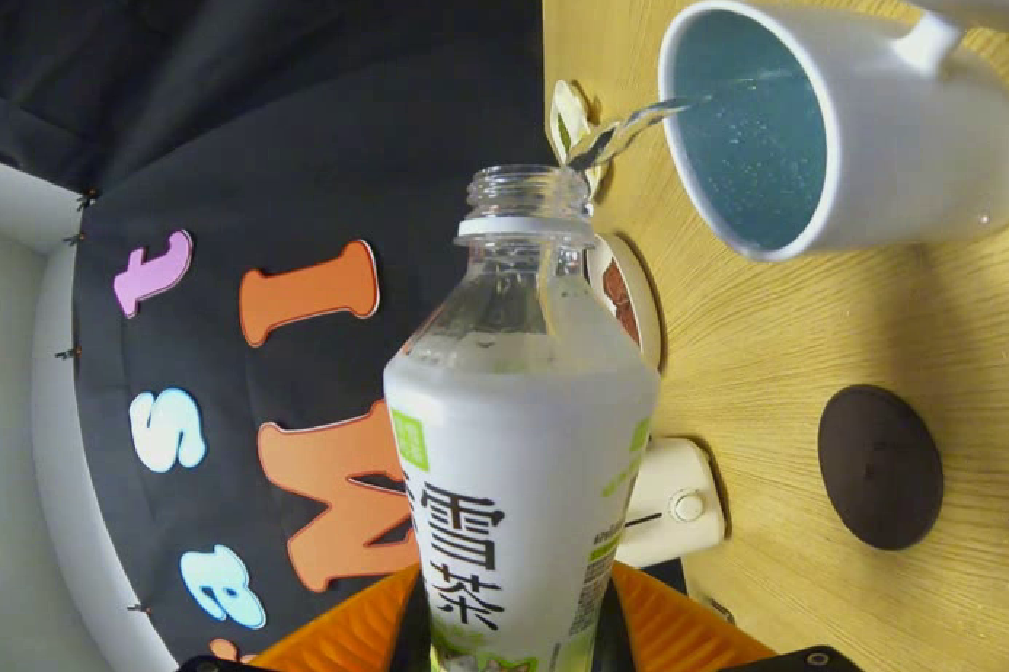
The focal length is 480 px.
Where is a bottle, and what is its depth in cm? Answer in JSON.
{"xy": [517, 377], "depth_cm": 8.2}
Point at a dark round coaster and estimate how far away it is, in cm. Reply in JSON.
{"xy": [880, 457], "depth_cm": 18.8}
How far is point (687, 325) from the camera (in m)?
0.416
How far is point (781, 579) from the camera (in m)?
0.334
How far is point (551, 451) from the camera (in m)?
0.082
